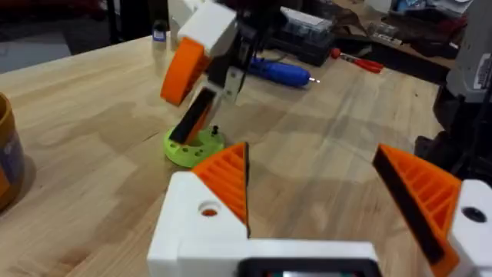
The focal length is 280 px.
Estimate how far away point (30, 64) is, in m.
1.06
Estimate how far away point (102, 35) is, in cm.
244.7
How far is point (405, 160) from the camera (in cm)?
16.7
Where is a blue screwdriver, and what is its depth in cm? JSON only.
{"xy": [286, 74], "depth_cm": 63.8}
